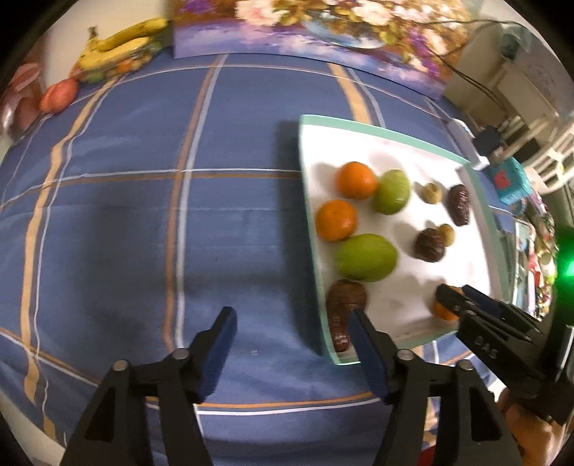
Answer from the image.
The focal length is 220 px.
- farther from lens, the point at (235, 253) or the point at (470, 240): The point at (470, 240).
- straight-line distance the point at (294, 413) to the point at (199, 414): 7.5 cm.
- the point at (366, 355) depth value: 8.3 cm.
